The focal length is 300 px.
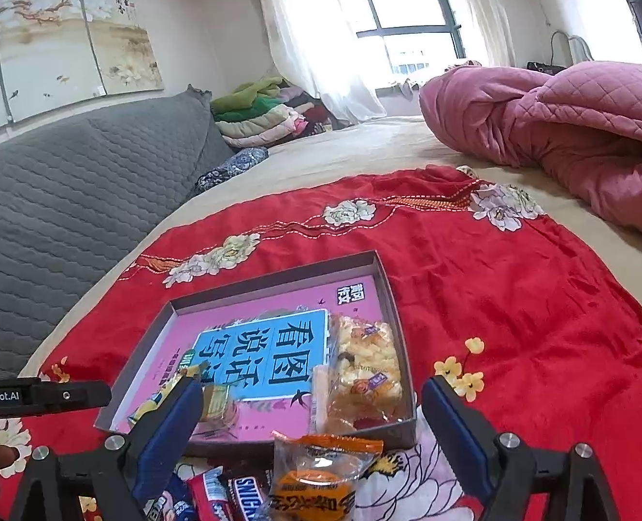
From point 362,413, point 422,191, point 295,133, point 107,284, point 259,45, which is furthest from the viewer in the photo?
point 259,45

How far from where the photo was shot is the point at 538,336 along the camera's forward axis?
0.687 feet

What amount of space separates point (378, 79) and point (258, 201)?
2.418 m

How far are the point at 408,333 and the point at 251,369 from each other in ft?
0.503

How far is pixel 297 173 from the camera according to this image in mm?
914

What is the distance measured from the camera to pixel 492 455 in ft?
0.188

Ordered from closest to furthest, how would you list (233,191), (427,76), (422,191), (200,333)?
(200,333), (422,191), (233,191), (427,76)

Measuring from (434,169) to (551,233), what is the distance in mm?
243

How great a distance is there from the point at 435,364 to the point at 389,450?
0.080 meters

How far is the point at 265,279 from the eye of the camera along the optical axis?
37.0 cm

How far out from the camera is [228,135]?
1.762 meters

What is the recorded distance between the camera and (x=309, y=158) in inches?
42.88

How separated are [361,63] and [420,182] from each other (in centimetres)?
249.0

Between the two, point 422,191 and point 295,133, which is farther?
point 295,133

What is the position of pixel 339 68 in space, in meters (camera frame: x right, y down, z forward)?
(0.175, -1.732, 2.246)

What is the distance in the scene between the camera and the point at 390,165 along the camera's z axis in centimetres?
75.5

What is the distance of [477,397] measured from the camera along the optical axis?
0.179 meters

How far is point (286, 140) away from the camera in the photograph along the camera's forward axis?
5.923 ft

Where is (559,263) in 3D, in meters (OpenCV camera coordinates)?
(0.286, -0.008, 0.272)

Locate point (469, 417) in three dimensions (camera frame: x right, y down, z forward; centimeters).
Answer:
(4.8, 4.8, 7.6)

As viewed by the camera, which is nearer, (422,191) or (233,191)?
(422,191)

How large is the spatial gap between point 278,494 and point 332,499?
0.099 ft

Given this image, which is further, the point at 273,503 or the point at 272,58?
the point at 272,58
